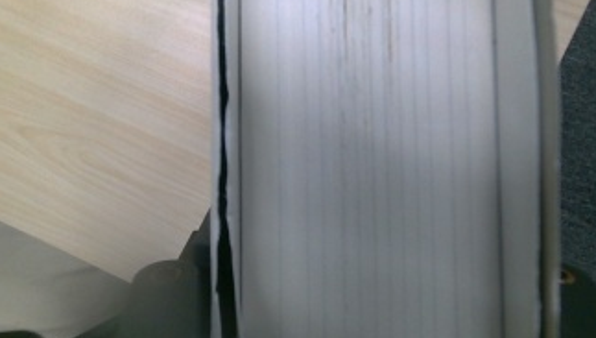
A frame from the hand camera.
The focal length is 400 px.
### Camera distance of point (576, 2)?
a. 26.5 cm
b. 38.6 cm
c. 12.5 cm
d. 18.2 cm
a.

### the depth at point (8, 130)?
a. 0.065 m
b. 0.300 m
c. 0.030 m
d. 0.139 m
b.

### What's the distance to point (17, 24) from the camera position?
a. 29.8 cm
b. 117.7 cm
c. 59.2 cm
a.

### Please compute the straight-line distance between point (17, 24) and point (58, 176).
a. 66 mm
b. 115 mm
b.

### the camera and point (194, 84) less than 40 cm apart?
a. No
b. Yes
b.

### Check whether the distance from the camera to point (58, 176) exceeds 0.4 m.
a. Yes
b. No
b.

